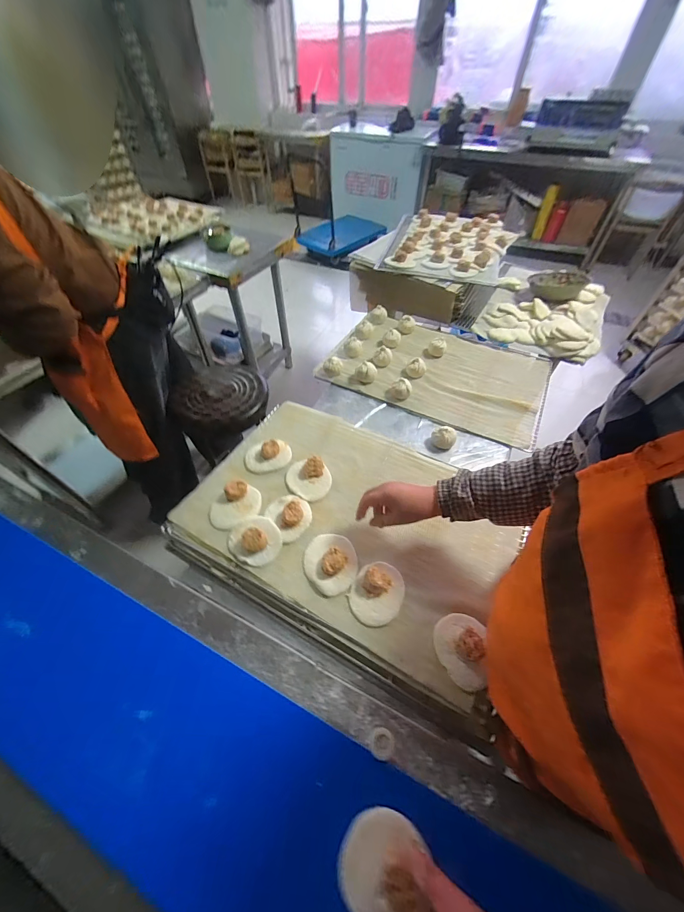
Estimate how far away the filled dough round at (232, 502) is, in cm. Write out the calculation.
Endpoints: (249, 484), (218, 530)
True size ≈ 10.6 cm
Apparent size = sqrt((249 - 218)^2 + (530 - 484)^2) = 55 px
Focal length ≈ 320 px
Depth = focal length * true size / apparent size = 320 * 10.6 / 55 = 61.7 cm
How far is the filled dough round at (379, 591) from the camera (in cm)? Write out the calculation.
Endpoints: (375, 562), (375, 628)
True size ≈ 10.7 cm
Apparent size = 628 - 562 = 66 px
Depth = focal length * true size / apparent size = 320 * 10.7 / 66 = 51.9 cm
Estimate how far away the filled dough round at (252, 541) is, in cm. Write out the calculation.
Endpoints: (227, 542), (282, 542)
True size ≈ 9.8 cm
Apparent size = 282 - 227 = 55 px
Depth = focal length * true size / apparent size = 320 * 9.8 / 55 = 57.0 cm
